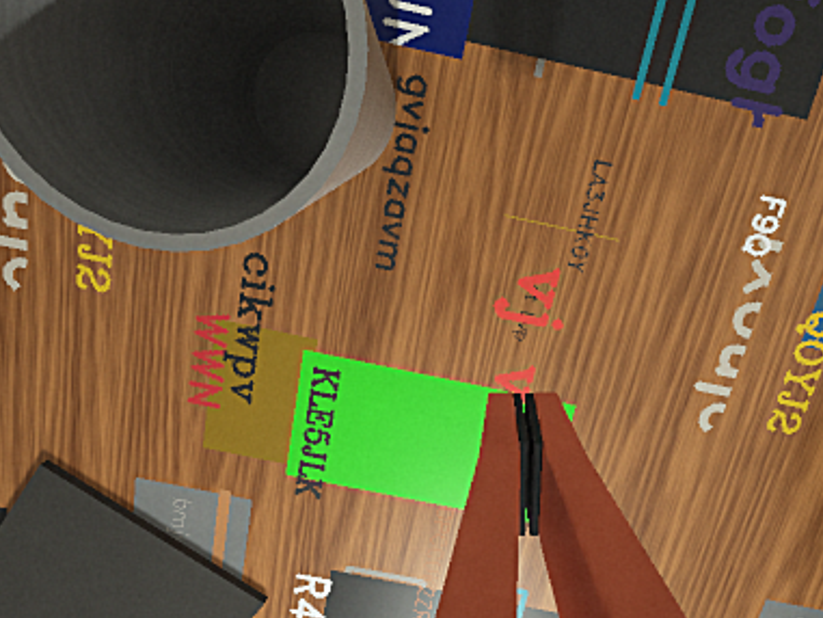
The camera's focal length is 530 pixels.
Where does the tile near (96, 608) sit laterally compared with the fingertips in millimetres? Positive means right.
-163
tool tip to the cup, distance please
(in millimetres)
126
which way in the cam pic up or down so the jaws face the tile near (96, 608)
down
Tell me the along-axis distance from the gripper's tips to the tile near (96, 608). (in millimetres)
59
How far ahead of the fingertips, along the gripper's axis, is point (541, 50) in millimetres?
69
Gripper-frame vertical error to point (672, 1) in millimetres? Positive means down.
-107
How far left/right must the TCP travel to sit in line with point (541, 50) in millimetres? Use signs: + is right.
+9
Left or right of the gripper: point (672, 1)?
right
